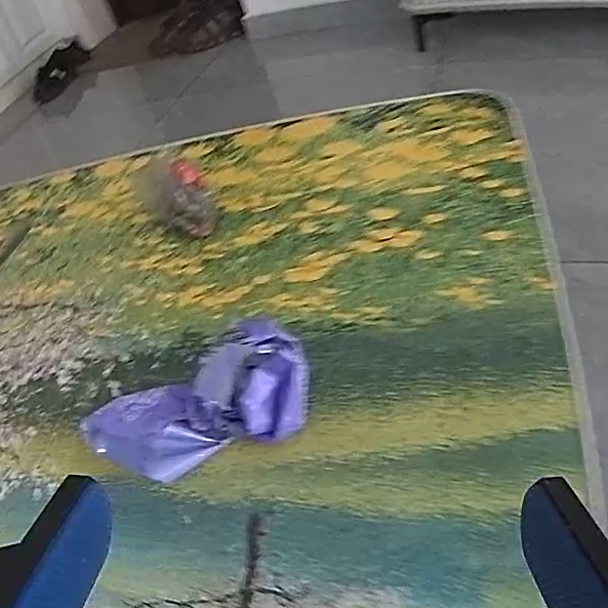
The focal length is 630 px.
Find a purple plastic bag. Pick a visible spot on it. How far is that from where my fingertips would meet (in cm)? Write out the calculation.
Where the fingertips would meet: at (320, 493), depth ≈ 12.9 cm
Purple plastic bag: at (249, 390), depth ≈ 24.4 cm
Forward = object depth − fingertip depth = 24.4 − 12.9 = 11.5 cm
Right of the fingertips ≈ -2.7 cm
Down from the fingertips ≈ -0.9 cm
Straight-line distance = √(forward² + right² + down²) = √(11.5² + (-2.7)² + (-0.9)²) = 11.8 cm
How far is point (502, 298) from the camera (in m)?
0.28
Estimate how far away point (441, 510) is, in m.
0.22
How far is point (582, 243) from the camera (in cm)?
95.2
